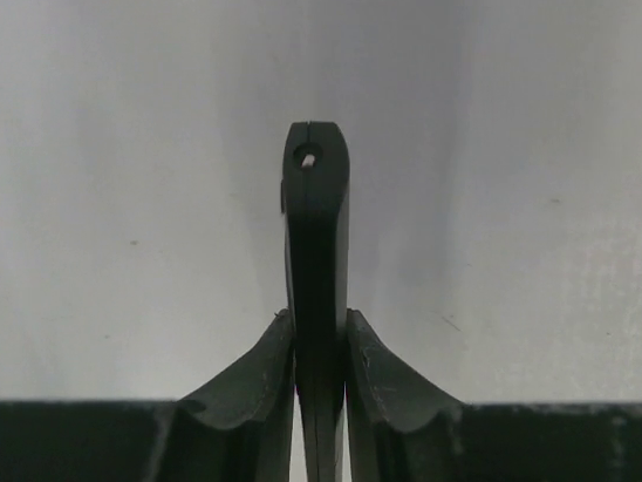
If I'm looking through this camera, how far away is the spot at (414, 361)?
Estimated at 6.7 in.

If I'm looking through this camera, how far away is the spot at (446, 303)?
Estimated at 6.1 in.

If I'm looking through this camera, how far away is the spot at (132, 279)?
Estimated at 8.6 in.

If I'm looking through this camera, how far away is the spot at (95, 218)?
Estimated at 8.4 in.

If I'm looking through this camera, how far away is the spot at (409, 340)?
Estimated at 6.6 in.

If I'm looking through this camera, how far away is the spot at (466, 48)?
Estimated at 5.0 in.

